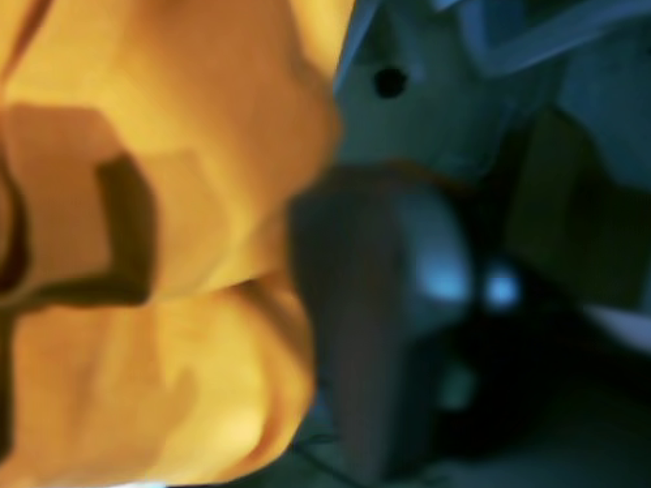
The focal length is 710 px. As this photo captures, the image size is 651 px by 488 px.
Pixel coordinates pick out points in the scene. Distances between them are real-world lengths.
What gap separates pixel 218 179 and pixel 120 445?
6.7cm

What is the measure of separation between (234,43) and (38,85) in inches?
1.95

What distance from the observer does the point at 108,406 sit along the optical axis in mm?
154

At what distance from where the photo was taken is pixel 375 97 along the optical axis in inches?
68.62

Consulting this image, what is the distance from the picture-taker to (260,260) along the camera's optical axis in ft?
0.552

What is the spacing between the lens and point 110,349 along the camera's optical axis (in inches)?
6.01

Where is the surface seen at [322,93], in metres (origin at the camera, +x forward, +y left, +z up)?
(0.183, 0.002, 0.038)

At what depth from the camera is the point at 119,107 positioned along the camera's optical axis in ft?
0.460

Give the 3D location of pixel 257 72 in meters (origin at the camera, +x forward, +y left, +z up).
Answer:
(0.164, 0.016, 0.039)

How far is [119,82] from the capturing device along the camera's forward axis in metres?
0.140

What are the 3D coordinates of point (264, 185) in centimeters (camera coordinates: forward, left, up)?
(16.1, 1.4, 1.3)

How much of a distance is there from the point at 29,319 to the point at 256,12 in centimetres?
8.7

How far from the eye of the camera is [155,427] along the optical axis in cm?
16.8

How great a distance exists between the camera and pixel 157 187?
5.66 inches

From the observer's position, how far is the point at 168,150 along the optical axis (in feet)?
0.481
